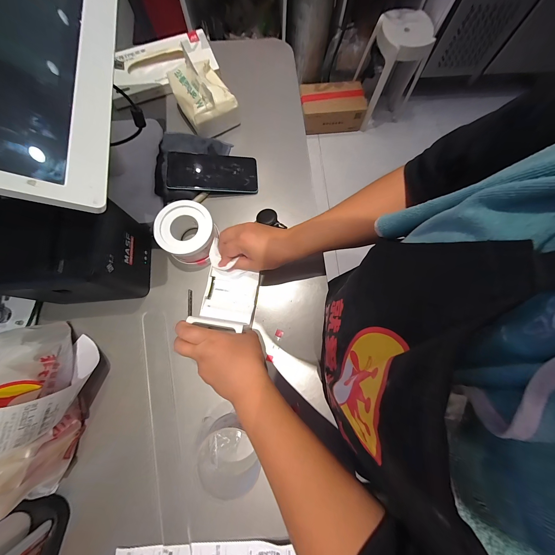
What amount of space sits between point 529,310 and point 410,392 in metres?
0.074

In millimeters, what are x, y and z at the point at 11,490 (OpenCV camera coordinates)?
(-282, 226, 251)

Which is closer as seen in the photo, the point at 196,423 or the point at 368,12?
the point at 196,423

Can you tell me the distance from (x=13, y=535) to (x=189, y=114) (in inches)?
25.99

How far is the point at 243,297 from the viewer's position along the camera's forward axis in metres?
0.387

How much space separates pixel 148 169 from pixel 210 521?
57.0cm

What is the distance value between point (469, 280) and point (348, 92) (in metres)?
1.677

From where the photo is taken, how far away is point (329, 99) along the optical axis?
4.479ft

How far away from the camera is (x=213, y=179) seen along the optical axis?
0.433m

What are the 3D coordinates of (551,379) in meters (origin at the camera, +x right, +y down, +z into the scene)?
(0.111, 0.041, 0.096)

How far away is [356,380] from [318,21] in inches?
64.66

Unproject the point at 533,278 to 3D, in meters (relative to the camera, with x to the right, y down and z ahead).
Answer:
(0.129, 0.000, 0.119)

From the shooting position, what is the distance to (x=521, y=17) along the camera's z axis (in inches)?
45.68

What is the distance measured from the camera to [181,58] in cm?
49.3

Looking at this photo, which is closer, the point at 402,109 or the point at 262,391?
the point at 262,391

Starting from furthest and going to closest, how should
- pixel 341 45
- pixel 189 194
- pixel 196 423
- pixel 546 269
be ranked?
1. pixel 341 45
2. pixel 189 194
3. pixel 196 423
4. pixel 546 269

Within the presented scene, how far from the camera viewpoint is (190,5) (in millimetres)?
1114

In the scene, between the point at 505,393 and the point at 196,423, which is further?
the point at 196,423

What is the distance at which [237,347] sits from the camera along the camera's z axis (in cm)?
28.0

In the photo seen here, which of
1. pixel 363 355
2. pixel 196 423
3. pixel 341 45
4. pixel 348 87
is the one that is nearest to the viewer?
pixel 363 355

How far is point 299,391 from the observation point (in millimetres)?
373

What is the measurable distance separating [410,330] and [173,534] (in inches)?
16.69

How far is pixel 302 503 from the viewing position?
0.190 m
